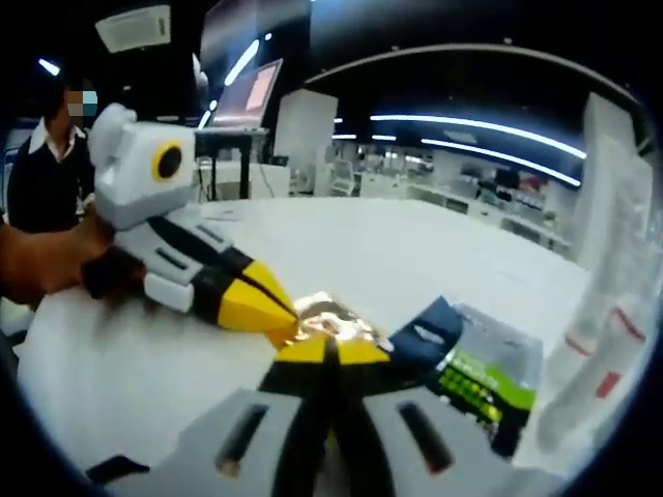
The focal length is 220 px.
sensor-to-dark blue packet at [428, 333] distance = 13.8 cm
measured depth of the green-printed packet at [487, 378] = 9.3 cm
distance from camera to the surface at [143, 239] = 10.4 cm
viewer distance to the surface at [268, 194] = 195.6 cm
